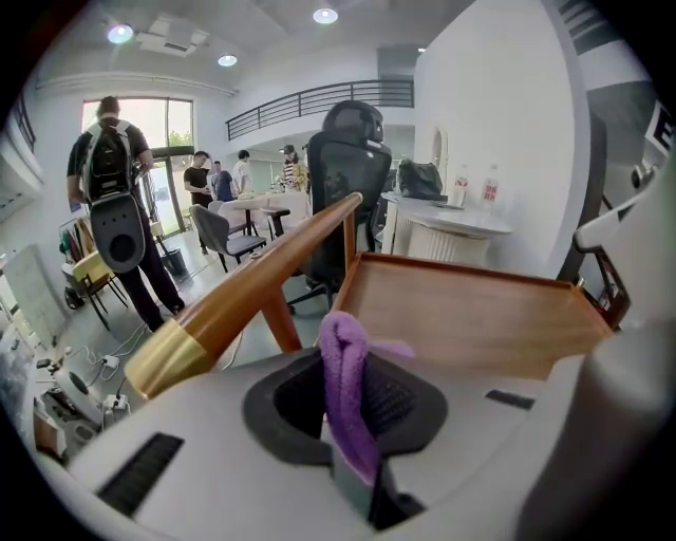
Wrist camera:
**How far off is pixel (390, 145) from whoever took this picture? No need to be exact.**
~318 cm

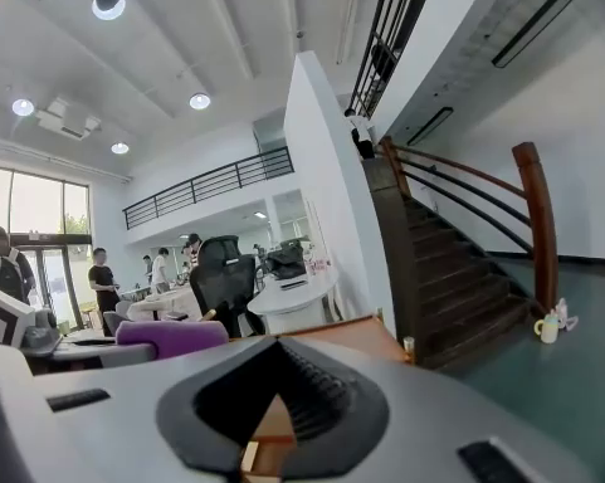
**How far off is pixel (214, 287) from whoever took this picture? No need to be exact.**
~94 cm

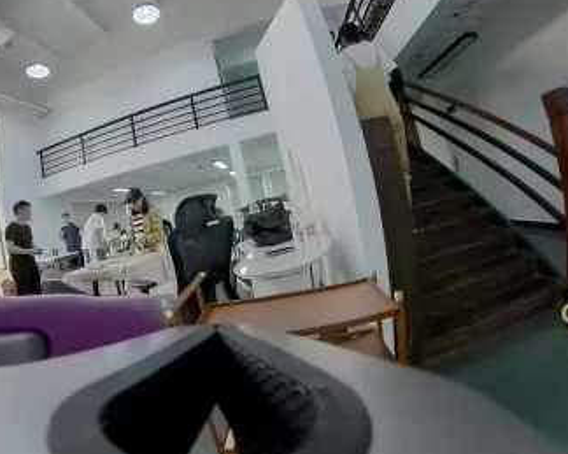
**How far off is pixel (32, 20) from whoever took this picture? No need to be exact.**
~252 cm

